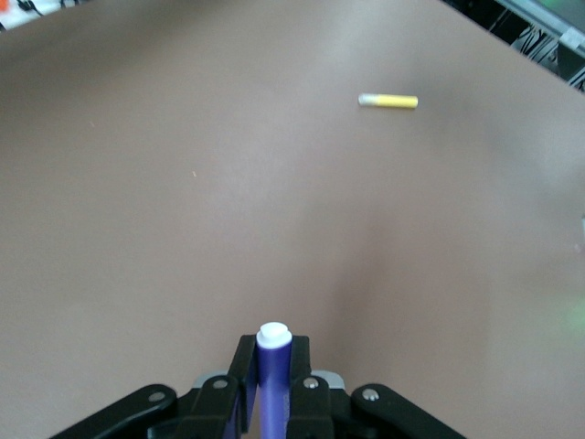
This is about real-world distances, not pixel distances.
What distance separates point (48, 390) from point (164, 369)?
0.09 m

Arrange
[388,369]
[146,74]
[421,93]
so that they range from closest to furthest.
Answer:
[388,369] < [146,74] < [421,93]

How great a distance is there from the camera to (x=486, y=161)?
0.68 metres

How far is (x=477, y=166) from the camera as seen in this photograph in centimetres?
66.1

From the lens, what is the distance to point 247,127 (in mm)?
508

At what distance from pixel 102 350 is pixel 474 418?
39.6 cm

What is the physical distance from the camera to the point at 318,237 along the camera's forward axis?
17.80 inches

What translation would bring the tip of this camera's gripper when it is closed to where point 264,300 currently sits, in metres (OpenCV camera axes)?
(-0.023, 0.021, 0.219)

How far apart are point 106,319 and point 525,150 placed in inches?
32.98

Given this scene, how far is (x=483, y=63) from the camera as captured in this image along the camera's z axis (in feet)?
3.04

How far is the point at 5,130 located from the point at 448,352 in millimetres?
565

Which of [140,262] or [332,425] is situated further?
[140,262]

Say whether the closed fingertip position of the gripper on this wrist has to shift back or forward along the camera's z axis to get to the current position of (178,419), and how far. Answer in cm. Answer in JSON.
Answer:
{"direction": "back", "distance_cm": 5.8}

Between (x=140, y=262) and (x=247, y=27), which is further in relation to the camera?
(x=247, y=27)

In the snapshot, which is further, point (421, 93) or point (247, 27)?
point (421, 93)

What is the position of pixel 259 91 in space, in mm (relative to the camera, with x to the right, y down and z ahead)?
(-57, -209, 558)

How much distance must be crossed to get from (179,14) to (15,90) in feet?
0.98

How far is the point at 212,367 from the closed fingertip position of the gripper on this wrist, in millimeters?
195

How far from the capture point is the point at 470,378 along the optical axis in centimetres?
42.1

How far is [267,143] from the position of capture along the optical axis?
1.660 ft

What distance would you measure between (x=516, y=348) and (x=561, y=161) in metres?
0.54

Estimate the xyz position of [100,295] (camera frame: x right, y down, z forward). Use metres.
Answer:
(-0.183, 0.068, 0.330)

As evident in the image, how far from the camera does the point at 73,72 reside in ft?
1.48

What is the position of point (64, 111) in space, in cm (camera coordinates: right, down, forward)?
(-27.5, -13.4, 41.8)

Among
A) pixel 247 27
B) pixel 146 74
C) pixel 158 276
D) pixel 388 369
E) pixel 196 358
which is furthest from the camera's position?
pixel 247 27

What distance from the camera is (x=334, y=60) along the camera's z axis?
68.0cm

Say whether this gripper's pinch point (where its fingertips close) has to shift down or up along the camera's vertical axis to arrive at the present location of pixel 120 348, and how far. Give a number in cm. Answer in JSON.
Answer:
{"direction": "down", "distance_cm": 5.0}
